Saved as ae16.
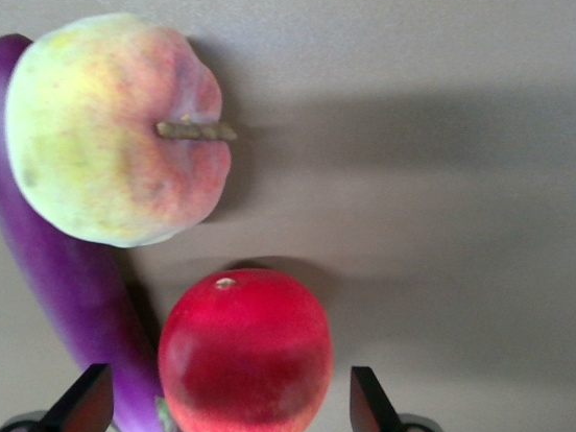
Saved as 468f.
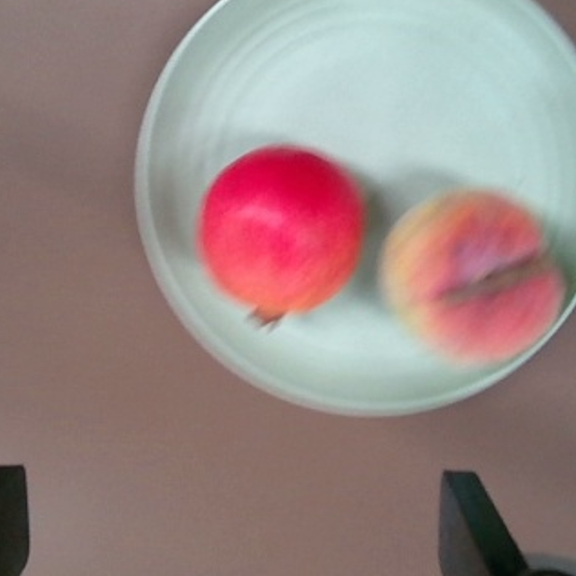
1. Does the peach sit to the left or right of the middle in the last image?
right
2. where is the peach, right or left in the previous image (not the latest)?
left
